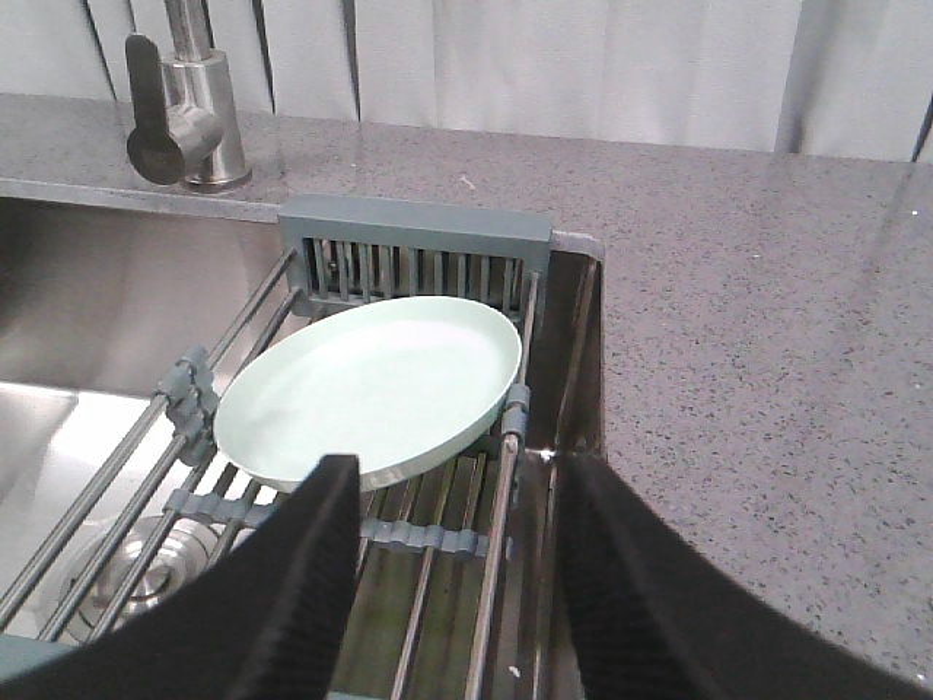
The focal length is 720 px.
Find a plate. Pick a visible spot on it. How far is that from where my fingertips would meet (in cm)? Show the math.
Where the fingertips would meet: pixel (468, 501), depth ~ 12.0 cm
Plate: pixel (397, 382), depth ~ 44.9 cm
Forward = object depth - fingertip depth = 44.9 - 12.0 = 32.9 cm
Right of the fingertips ~ -4.4 cm
Down from the fingertips ~ 0.8 cm
Total distance = sqrt(forward**2 + right**2 + down**2) = sqrt(32.9**2 + (-4.4)**2 + 0.8**2) = 33.2 cm
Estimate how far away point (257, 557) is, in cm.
8.2
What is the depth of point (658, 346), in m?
0.396
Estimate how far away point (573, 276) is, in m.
0.507
